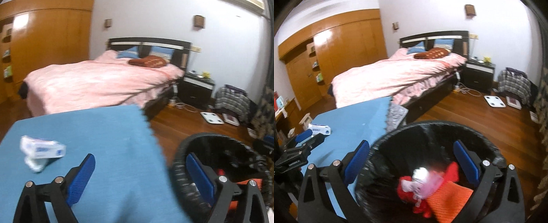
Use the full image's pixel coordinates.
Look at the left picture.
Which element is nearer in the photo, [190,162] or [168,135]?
[190,162]

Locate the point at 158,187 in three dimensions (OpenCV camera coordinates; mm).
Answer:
(43, 152, 205)

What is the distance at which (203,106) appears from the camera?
167.5 cm

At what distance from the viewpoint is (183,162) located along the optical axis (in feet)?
0.78

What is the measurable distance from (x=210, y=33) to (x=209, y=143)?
6.873 feet

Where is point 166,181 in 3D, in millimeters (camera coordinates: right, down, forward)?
(62, 145, 218)

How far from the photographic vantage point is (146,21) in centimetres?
196.5

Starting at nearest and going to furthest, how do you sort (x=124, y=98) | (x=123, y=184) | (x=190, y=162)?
1. (x=190, y=162)
2. (x=123, y=184)
3. (x=124, y=98)

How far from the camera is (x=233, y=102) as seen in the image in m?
1.44

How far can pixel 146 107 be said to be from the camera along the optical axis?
1098 mm

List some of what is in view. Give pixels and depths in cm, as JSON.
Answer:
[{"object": "box", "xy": [43, 150], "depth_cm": 18.6}, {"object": "counter", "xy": [109, 136], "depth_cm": 33.8}]

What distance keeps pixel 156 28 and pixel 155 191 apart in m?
2.51

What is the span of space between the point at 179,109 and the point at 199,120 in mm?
336

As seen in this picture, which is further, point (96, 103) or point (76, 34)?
point (76, 34)

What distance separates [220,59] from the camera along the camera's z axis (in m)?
1.54

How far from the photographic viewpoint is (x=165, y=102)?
1.58 meters

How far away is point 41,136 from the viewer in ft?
0.96

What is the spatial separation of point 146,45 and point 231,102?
1856 millimetres
